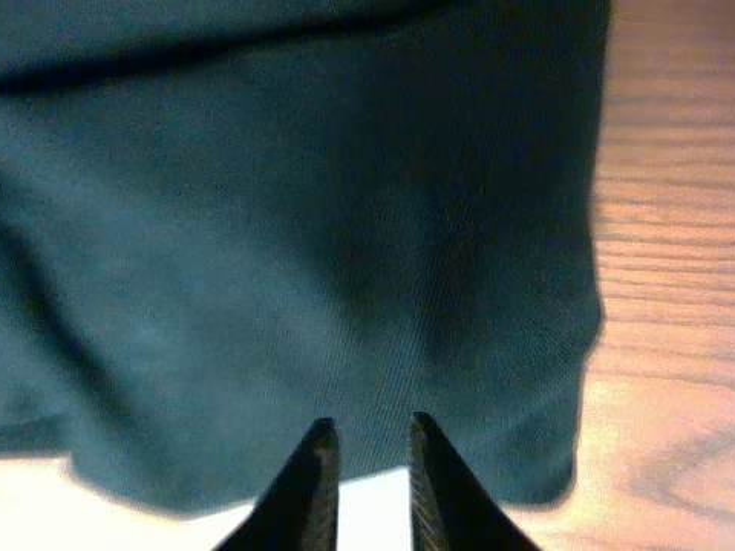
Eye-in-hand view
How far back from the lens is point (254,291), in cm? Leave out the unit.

15

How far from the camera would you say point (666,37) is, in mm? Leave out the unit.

113

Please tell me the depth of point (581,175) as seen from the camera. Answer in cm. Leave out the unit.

13

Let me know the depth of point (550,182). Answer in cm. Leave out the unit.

13

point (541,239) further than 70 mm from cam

yes

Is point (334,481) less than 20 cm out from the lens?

yes

